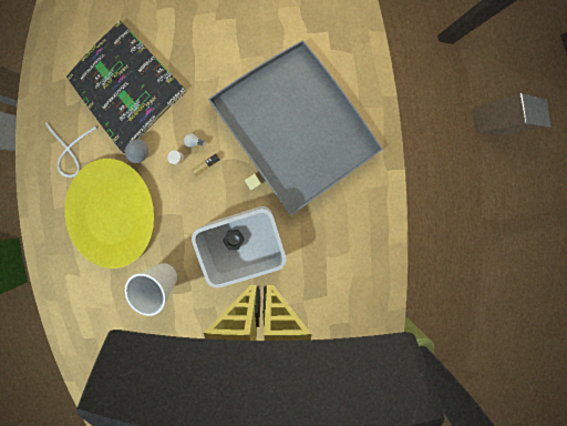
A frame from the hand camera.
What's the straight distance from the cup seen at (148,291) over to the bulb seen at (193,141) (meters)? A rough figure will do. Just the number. 0.27
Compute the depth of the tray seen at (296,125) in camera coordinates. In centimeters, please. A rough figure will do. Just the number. 49
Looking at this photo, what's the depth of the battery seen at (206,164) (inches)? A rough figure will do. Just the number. 19
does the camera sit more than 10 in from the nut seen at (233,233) yes
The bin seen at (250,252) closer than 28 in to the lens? yes
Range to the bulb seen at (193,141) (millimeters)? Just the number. 464
